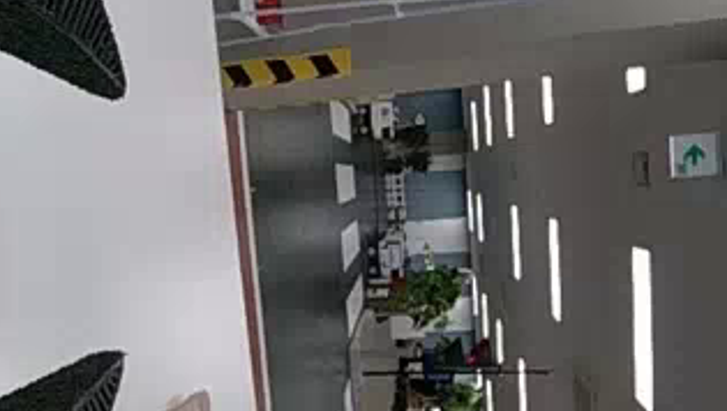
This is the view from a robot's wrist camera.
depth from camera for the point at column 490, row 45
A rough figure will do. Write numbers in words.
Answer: two hundred two centimetres
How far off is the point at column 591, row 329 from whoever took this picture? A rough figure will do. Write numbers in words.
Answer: five hundred twenty-two centimetres
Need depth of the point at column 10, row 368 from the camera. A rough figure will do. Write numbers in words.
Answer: twenty-seven centimetres
